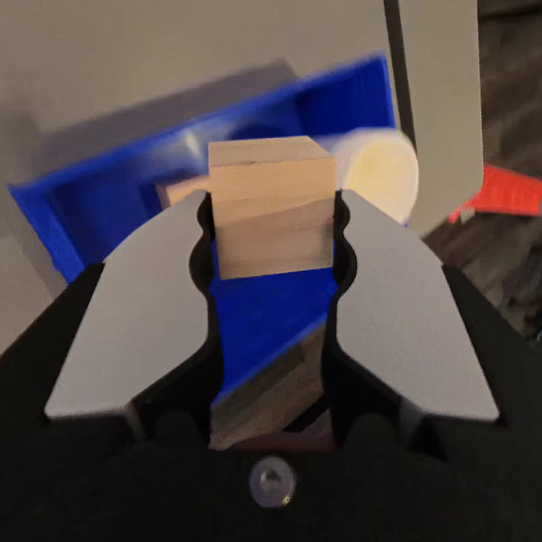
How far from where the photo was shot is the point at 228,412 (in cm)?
153.0

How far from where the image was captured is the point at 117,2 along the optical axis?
0.866 ft

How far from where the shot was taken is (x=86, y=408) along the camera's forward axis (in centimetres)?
6.5

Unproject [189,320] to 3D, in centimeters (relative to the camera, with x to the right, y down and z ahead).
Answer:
(-1.6, 0.9, 7.9)

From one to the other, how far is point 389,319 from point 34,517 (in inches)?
2.50

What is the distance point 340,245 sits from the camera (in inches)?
3.95

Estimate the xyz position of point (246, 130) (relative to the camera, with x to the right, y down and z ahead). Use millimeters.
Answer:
(-23, -142, 358)

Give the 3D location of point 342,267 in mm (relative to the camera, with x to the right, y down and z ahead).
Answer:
(20, -2, 103)

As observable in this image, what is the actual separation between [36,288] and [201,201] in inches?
10.42

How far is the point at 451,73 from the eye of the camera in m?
0.49

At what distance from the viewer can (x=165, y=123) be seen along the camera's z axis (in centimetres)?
31.8

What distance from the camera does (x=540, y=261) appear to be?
2.68 meters

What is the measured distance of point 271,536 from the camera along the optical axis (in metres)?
0.05

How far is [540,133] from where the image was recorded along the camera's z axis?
208.1cm
